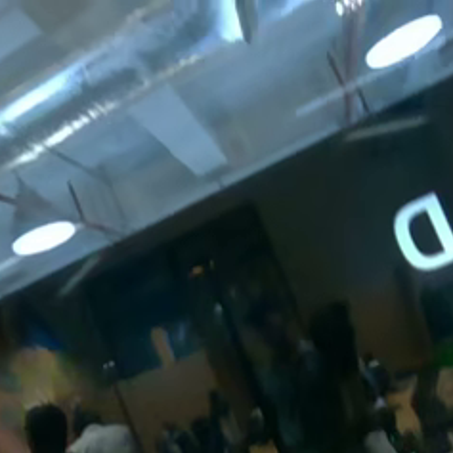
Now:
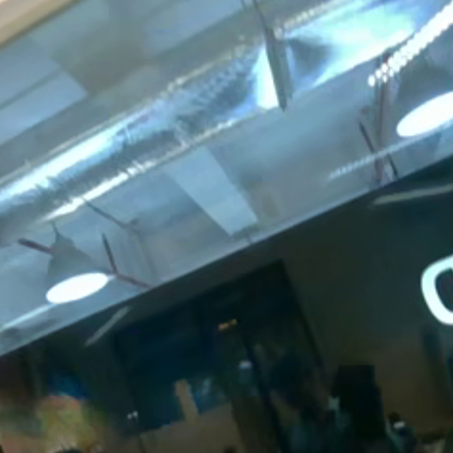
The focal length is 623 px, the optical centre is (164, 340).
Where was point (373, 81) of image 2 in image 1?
[341, 9]
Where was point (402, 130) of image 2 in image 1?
[371, 61]
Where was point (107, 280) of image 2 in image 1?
[76, 229]
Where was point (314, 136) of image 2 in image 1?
[283, 70]
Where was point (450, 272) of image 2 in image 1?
[424, 213]
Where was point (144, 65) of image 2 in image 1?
out of view
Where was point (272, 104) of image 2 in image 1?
[236, 37]
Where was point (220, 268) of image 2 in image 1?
[190, 214]
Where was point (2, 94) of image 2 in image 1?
out of view
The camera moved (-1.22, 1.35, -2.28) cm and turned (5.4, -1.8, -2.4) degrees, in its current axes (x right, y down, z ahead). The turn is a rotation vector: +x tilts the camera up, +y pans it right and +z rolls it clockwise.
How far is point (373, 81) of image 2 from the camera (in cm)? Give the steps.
Match in image 1: (341, 9)
Lens distortion: small
Without the rotation = (341, 9) rotated by (-5.4, 1.8, 2.4) degrees = (366, 86)
Shift in x = 366 - 373 = -7 px, too small to triangulate
Depth ~ 85.6 cm
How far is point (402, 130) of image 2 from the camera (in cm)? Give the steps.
Match in image 1: (371, 61)
Lens distortion: small
Without the rotation = (371, 61) rotated by (-5.4, 1.8, 2.4) degrees = (395, 135)
Shift in x = 395 - 402 = -7 px, too small to triangulate
Depth ~ 83.9 cm
